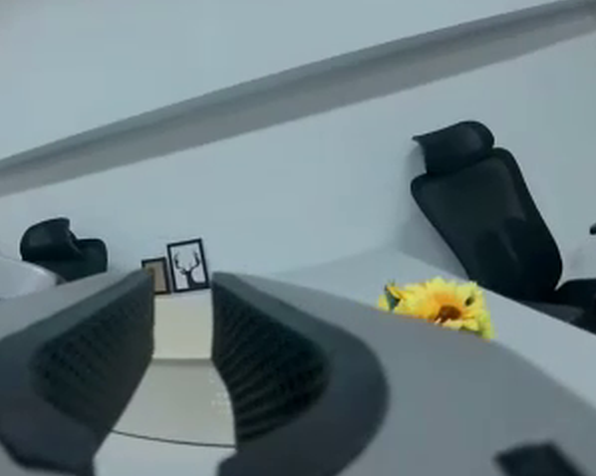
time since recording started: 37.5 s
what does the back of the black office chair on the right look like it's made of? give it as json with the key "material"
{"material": "mesh"}
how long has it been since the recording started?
37.5 seconds
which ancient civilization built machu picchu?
machu picchu was built by the inca.
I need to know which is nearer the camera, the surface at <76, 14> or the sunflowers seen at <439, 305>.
the sunflowers seen at <439, 305>
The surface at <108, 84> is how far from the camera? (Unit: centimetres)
about 89.7 cm
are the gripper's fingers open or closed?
the gripper is open, with a gap between its fingers.
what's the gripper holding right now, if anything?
nothing
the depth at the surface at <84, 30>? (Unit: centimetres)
about 83.9 cm
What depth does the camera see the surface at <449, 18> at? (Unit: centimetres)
about 98.5 cm
